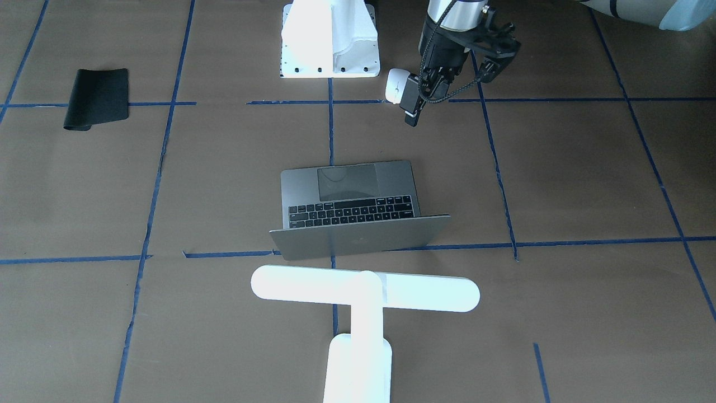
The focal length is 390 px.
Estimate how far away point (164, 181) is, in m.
0.88
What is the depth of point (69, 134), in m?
0.93
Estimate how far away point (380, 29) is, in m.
1.10
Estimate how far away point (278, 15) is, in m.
1.11
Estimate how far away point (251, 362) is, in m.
0.74
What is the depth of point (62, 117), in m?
0.93
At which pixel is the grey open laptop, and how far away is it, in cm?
(313, 218), 85.2 cm
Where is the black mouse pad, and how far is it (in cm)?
(98, 96), 97.0 cm
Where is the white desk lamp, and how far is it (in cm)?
(358, 368), 42.2 cm
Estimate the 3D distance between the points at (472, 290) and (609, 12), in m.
0.67
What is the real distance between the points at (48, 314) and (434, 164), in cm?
87.0
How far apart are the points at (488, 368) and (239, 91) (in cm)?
87.1
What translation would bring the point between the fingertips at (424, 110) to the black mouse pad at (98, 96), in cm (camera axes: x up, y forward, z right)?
10.7, 29.4, -77.1
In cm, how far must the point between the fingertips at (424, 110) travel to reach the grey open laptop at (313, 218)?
34.0
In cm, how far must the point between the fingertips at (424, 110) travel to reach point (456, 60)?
13.2
